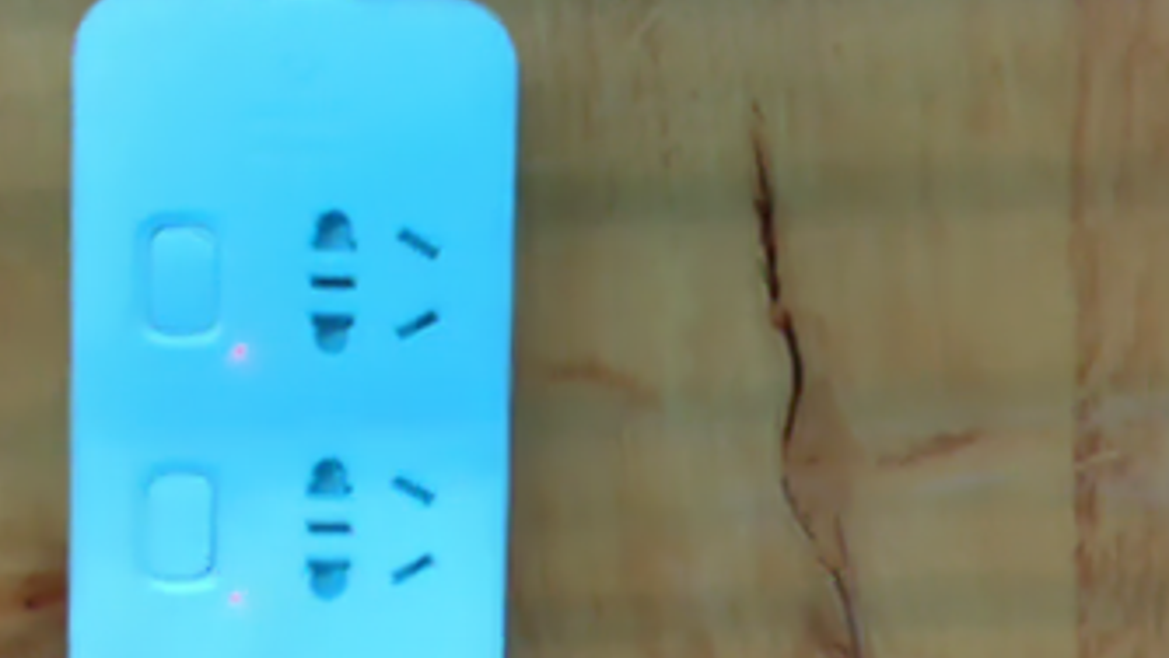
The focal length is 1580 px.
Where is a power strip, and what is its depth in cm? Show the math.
Pixel: (299, 110)
Edges: (70, 363), (507, 373)
Apparent span = √((507 − 70)² + (373 − 363)²) = 437 px
Actual span ≈ 7.3 cm
Depth = focal length × actual span ÷ apparent span = 1580 × 7.3 ÷ 437 = 26.4 cm
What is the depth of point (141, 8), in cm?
25.9
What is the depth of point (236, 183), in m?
0.263
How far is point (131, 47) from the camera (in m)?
0.259
